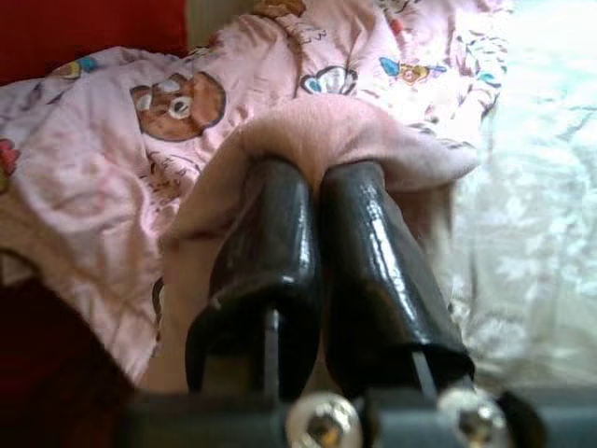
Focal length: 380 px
**Question:** Compute the depth of the white patterned sheet seen at (533, 233) in camera coordinates. Tell me briefly.
**Answer:** Looks like 0.494 metres.

**Question:** Compute the depth of the surface at (468, 295) in camera coordinates. Tell me briefly.
**Answer:** Looks like 0.439 metres.

**Question:** Compute the depth of the surface at (65, 203) in camera coordinates. Tell me briefly.
**Answer:** Looks like 0.487 metres.

**Question:** Compute the depth of the surface at (252, 59) in camera coordinates. Tell me briefly.
**Answer:** Looks like 0.800 metres.

